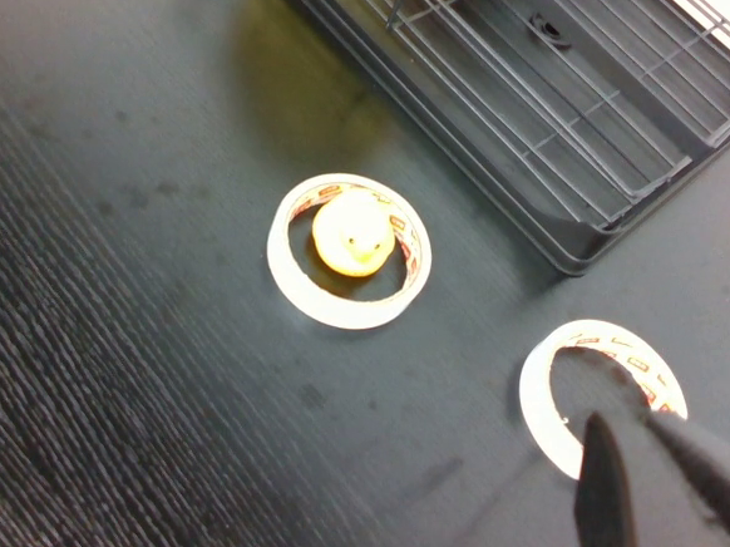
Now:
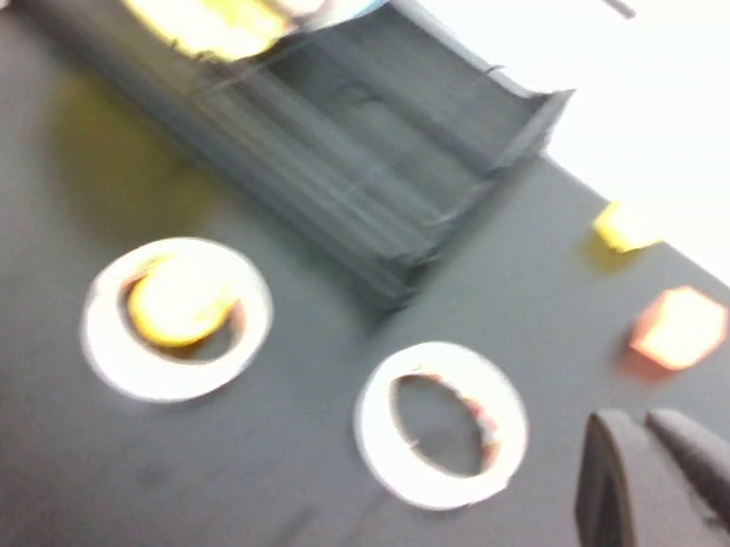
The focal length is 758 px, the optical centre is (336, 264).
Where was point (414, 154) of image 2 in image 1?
[610, 114]
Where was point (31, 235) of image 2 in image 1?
[219, 152]
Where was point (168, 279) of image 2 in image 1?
[341, 215]
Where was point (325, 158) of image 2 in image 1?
[514, 108]
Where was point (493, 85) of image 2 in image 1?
[717, 45]
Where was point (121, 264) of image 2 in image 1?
[298, 192]
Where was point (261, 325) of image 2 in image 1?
[425, 271]
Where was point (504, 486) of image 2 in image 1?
hidden
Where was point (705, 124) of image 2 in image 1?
out of view
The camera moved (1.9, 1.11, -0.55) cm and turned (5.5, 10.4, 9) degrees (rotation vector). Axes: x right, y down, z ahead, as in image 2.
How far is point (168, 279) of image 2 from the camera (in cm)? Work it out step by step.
Same point in image 1: (341, 215)
Lens distortion: small
Without the rotation = (341, 215) rotated by (-5.5, -10.4, -9) degrees = (200, 298)
Shift in x = 200 - 168 = 32 px
Pixels from centre = 200 - 336 = -136 px
Depth = (focal length * move right - pixels from centre * move ahead) / shift = (758 * 1.9 - (-136) * (-0.55)) / 32 = (1440.2 - 74.8) / 32 = 1365.4 / 32 = 42.7 cm
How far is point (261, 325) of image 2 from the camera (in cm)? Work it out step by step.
Same point in image 1: (425, 271)
Lens distortion: small
Without the rotation = (425, 271) rotated by (-5.5, -10.4, -9) degrees = (293, 341)
Shift in x = 293 - 261 = 32 px
Pixels from centre = 293 - 336 = -43 px
Depth = (focal length * move right - pixels from centre * move ahead) / shift = (758 * 1.9 - (-43) * (-0.55)) / 32 = (1440.2 - 23.65) / 32 = 1416.55 / 32 = 44.3 cm
